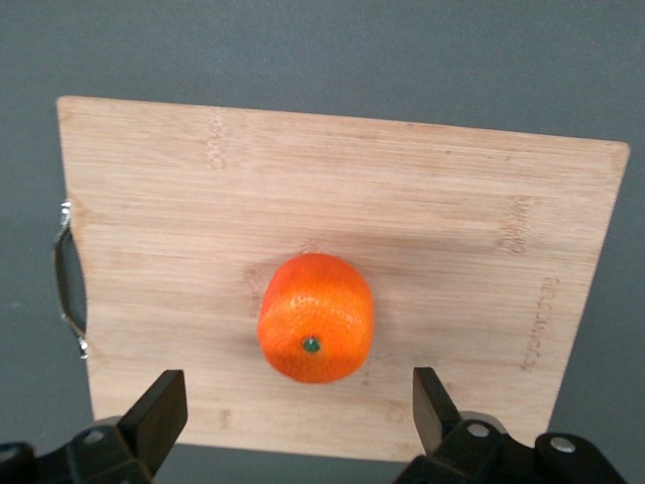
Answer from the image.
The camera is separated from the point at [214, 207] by 23.5 centimetres.
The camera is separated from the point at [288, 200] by 23.3 centimetres.
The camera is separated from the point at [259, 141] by 22.4 centimetres.
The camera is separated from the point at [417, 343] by 25.8 centimetres.
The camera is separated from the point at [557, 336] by 25.6 centimetres.
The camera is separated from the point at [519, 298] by 24.8 centimetres.
